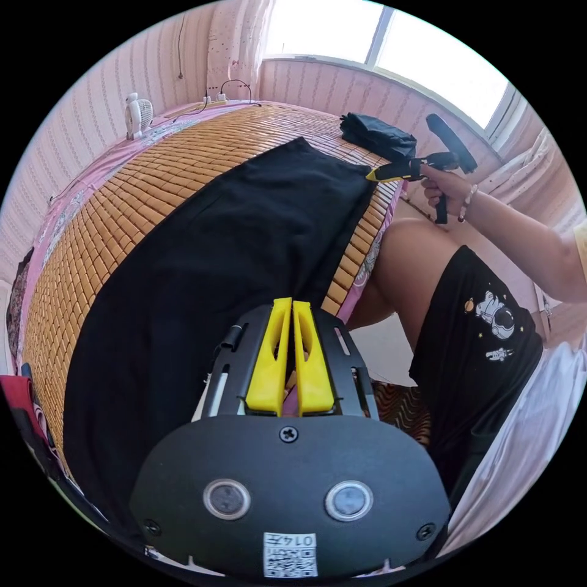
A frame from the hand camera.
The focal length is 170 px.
[request] Where along the depth axis is the surface at (228, 206), counting from the camera?
[reply] 9.1 inches
[request] Measure how much further back the surface at (177, 175) is relative to the pants @ (214, 257).
[reply] 3.1 inches
[request] Next: the surface at (385, 194) or the surface at (410, 318), which is closer to the camera?
[reply] The surface at (410, 318)
